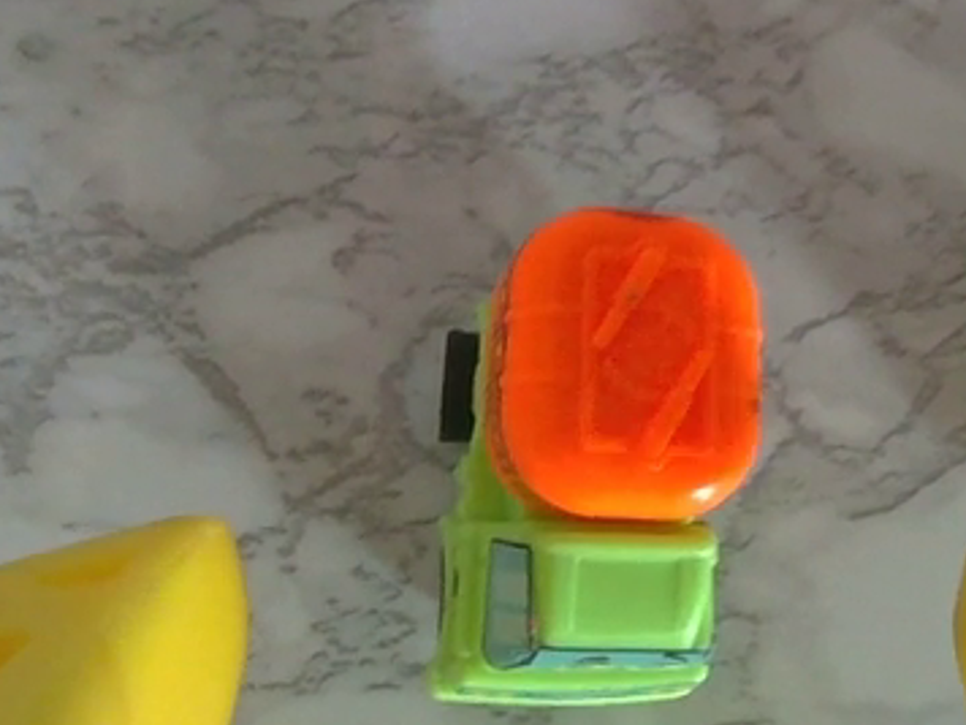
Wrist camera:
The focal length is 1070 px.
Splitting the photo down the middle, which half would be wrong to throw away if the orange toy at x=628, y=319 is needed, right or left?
right
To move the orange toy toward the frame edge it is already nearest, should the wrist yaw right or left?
left
